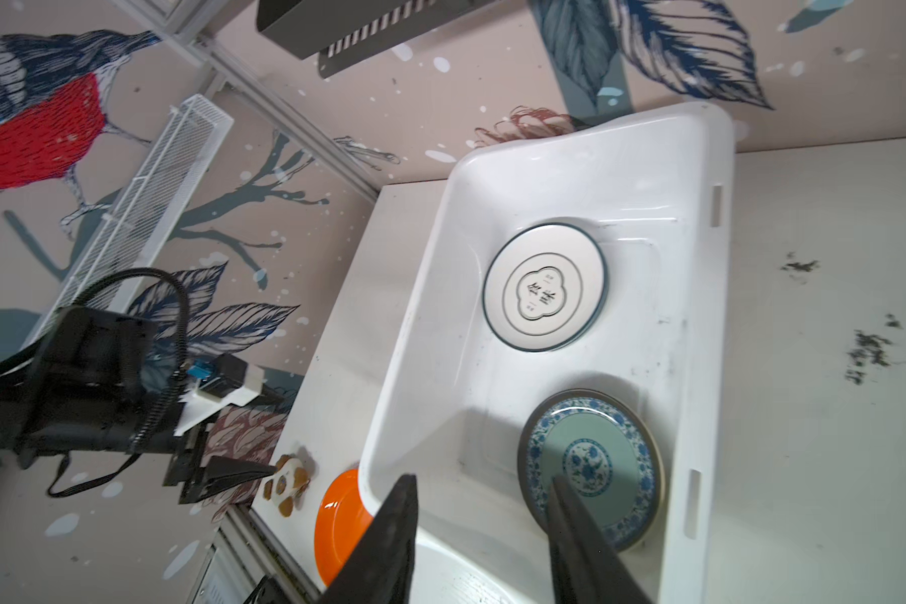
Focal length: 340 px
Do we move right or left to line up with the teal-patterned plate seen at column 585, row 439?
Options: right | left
right
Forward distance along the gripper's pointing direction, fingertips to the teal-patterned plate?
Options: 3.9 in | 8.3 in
8.3 in
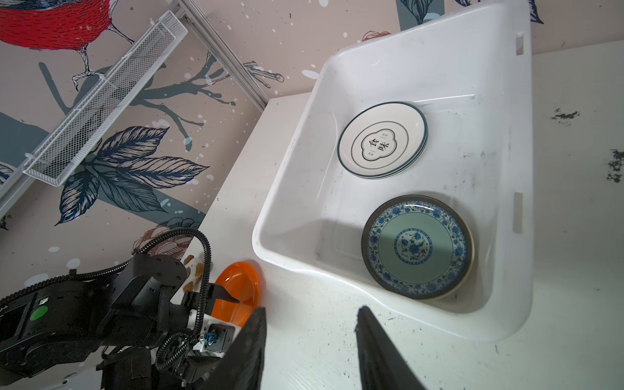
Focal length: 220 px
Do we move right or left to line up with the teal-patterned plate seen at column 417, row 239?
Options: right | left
right
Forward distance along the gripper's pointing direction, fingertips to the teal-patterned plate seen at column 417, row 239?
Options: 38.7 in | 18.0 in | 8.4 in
8.4 in
